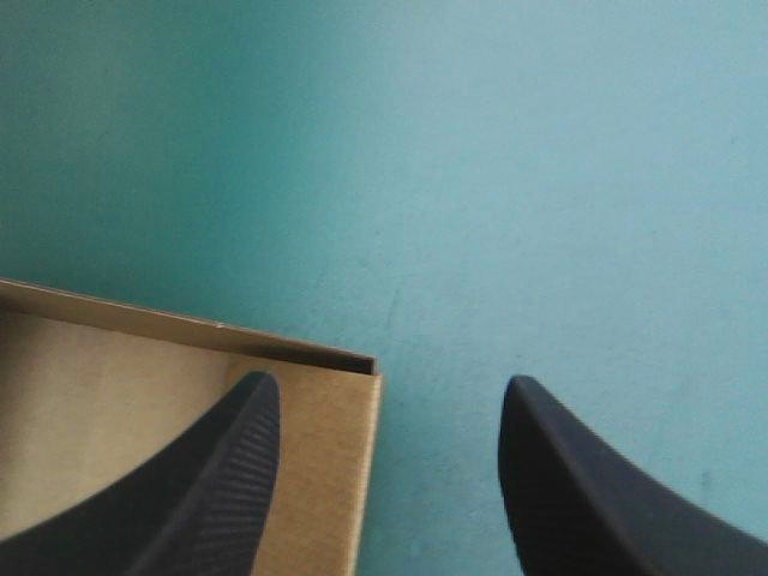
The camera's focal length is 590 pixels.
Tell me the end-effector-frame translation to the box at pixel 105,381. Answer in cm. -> 15.8 cm to the left; 10.9 cm down; 18.6 cm forward
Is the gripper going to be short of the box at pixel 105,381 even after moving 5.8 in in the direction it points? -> Yes
